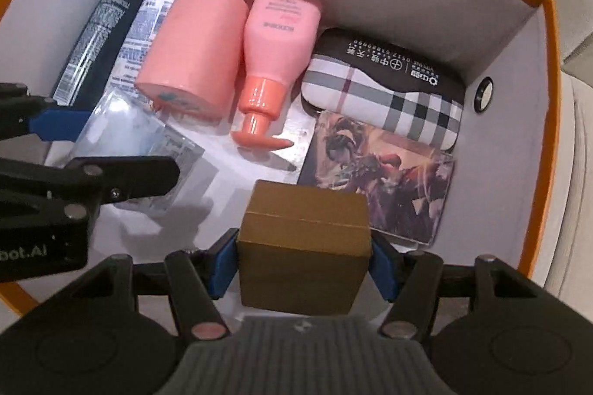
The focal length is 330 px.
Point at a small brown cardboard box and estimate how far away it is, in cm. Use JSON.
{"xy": [304, 240], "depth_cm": 11.7}
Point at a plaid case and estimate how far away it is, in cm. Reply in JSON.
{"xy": [333, 85], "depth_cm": 19.8}
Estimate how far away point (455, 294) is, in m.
0.077
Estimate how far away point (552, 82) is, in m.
0.103
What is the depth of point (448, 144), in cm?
19.6
